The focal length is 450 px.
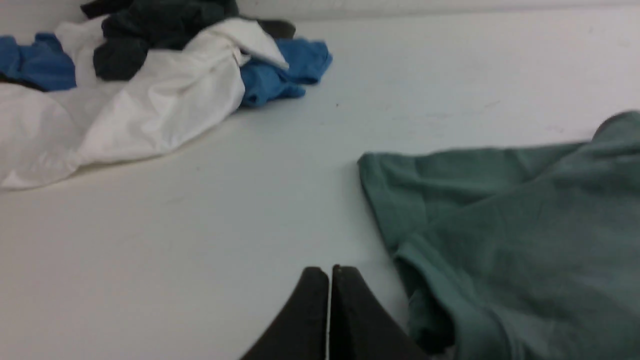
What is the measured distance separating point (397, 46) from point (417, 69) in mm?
87

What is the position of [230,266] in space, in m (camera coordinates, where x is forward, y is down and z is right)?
(0.318, 0.057, -0.064)

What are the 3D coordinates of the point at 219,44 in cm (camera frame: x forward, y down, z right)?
(49.7, -15.5, -11.3)

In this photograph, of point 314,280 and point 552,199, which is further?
point 552,199

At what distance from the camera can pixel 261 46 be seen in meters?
0.546

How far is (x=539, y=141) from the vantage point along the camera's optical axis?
1.462ft

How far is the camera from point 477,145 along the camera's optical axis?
1.451 ft

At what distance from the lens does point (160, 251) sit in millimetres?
332

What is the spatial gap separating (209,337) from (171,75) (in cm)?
29.0

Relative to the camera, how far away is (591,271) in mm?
271

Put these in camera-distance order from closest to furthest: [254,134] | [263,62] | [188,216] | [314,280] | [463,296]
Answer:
1. [314,280]
2. [463,296]
3. [188,216]
4. [254,134]
5. [263,62]

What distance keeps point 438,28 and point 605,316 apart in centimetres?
58.4

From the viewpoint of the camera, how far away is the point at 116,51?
0.505m

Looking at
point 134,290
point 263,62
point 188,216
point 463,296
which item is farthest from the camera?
point 263,62

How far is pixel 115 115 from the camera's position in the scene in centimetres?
42.4

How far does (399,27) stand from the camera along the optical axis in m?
0.730

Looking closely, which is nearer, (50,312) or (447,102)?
(50,312)

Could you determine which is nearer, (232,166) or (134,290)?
(134,290)

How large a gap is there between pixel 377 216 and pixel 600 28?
1.995 ft

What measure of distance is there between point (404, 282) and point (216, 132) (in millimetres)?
269

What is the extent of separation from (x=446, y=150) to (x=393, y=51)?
281mm

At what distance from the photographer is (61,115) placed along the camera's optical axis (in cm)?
48.5

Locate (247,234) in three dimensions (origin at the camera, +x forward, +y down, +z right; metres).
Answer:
(0.345, 0.037, -0.057)
